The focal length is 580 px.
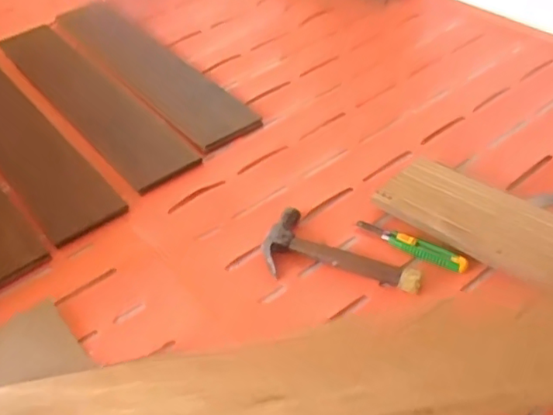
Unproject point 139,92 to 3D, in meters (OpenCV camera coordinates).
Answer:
(-0.340, -0.284, 1.480)

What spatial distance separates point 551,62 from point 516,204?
0.53 metres

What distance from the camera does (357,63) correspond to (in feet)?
4.58

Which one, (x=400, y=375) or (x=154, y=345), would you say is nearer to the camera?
(x=400, y=375)

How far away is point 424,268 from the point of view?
0.94m

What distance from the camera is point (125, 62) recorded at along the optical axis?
1560mm

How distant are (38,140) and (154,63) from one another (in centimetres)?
34.7

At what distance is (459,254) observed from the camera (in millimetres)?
945

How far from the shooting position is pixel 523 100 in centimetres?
126.7

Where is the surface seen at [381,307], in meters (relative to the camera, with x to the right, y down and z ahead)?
(0.169, 0.161, 0.921)

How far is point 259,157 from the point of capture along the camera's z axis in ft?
4.09

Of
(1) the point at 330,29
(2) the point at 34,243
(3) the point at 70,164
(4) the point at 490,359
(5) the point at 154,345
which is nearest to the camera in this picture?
(4) the point at 490,359

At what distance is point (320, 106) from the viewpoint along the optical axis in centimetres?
139.5

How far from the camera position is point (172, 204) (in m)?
1.15

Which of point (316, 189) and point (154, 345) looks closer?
point (154, 345)

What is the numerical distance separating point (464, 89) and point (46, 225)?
3.135 ft

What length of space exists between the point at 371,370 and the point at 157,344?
36.4cm

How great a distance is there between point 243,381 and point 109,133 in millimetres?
793

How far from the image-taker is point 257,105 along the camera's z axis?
4.549 feet

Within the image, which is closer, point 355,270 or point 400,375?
point 400,375

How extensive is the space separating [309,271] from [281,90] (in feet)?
1.92

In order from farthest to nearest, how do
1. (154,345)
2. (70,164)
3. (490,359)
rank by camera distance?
(70,164) → (154,345) → (490,359)

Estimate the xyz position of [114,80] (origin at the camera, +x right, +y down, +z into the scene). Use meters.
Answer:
(-0.414, -0.324, 1.530)
